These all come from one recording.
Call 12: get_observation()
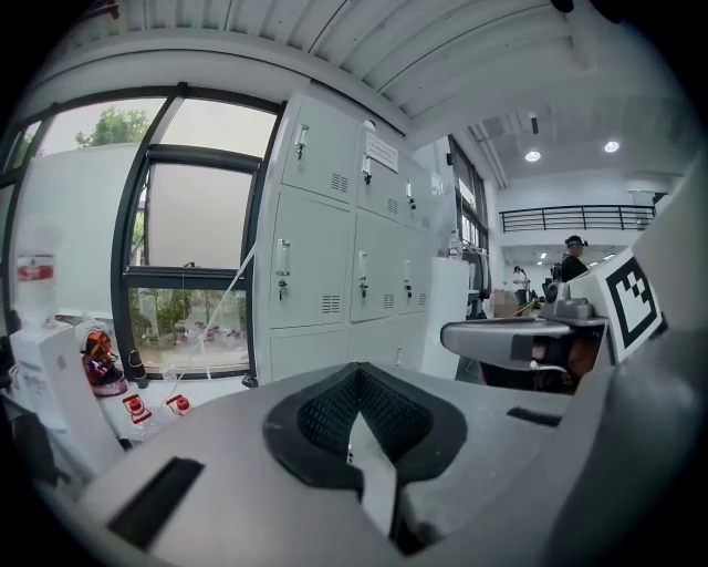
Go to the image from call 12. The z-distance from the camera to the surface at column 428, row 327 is 98.6 centimeters.
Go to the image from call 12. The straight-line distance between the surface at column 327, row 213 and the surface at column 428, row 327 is 88.3 centimeters.
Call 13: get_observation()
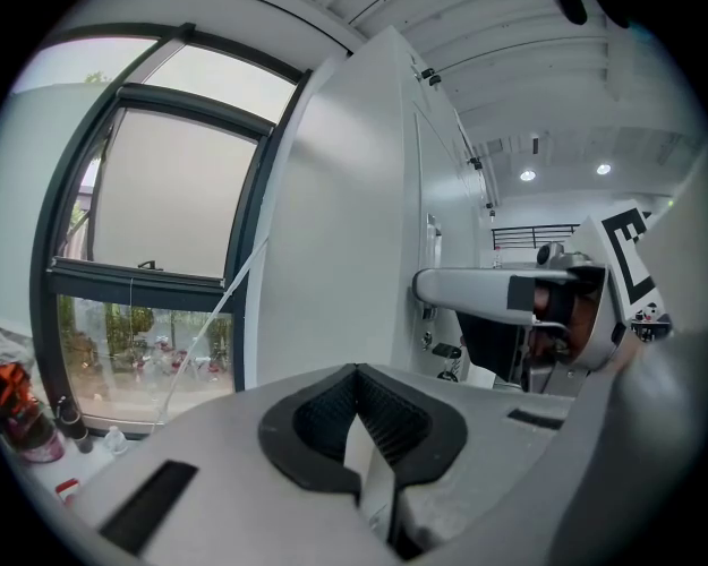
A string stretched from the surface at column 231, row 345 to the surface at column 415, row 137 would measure 84.5 centimeters.
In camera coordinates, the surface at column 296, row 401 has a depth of 6.1 centimeters.
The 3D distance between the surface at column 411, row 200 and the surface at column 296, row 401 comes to 16.3 centimeters.
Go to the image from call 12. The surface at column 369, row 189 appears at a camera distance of 65.4 centimeters.
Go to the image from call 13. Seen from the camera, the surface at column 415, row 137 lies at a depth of 14.9 centimeters.
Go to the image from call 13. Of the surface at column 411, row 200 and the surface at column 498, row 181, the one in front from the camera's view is the surface at column 411, row 200.
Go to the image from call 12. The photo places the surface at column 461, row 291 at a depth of 112.2 centimeters.
